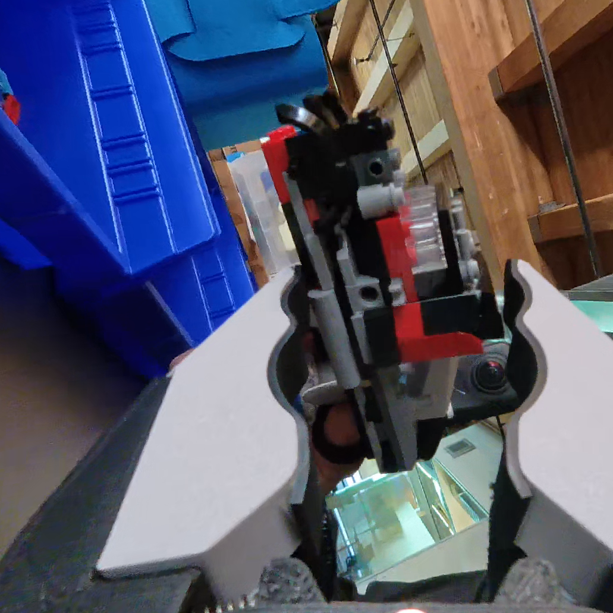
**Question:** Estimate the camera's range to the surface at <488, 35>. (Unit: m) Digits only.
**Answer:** 3.72

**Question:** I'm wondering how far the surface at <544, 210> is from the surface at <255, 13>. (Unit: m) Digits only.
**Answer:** 3.82

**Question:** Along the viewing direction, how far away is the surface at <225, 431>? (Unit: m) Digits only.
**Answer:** 0.08

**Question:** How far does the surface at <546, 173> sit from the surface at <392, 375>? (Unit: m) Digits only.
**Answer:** 4.34

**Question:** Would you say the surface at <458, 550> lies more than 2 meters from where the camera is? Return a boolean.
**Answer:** True

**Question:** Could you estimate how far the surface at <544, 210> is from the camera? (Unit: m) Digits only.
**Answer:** 3.70

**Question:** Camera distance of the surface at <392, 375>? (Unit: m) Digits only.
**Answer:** 0.14

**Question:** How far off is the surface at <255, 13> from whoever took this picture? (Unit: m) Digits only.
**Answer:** 0.52

